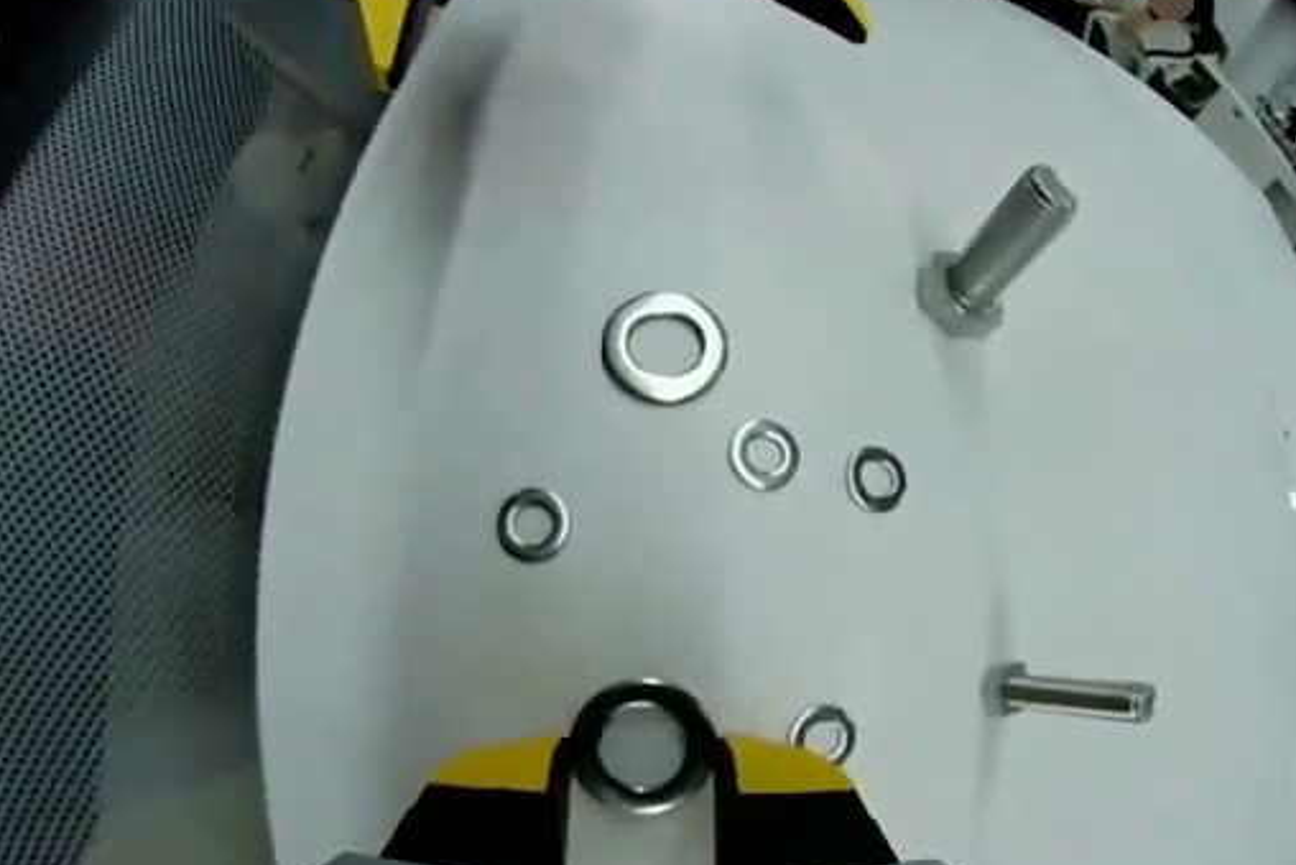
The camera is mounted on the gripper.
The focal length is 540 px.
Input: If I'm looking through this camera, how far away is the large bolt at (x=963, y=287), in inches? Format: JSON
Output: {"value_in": 5}
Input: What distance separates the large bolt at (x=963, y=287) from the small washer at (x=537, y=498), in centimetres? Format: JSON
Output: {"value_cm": 15}
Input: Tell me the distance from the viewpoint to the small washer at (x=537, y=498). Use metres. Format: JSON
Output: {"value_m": 0.14}
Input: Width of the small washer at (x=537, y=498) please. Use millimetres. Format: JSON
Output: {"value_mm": 19}
